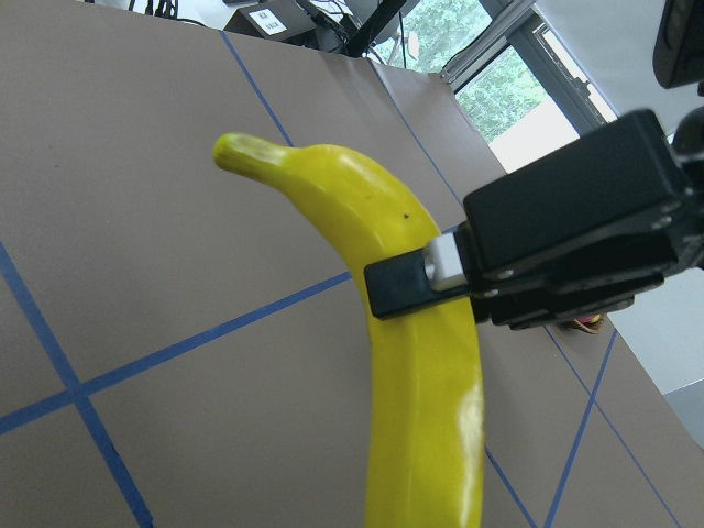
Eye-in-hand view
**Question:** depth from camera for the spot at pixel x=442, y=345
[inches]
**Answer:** Estimated at 8.0 inches.

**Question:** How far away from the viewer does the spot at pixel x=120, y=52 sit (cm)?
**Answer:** Looks like 55.5 centimetres.

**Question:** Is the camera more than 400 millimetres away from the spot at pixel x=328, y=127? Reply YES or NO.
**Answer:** YES

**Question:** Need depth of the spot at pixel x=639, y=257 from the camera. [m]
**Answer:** 0.168 metres, roughly.

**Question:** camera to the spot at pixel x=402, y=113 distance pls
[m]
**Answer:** About 1.025 metres from the camera.

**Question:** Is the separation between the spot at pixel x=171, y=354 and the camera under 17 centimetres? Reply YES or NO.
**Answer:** NO

